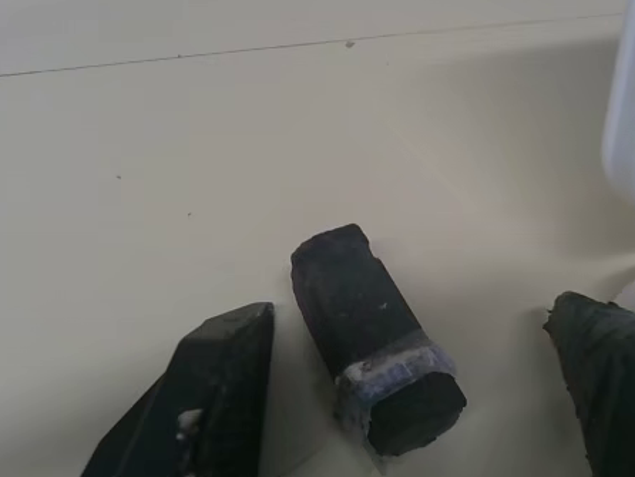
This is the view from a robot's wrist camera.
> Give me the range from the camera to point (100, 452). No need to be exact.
about 7 cm
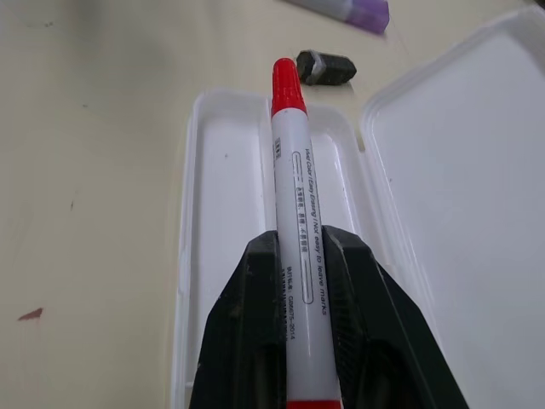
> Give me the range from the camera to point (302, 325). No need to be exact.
about 7 cm
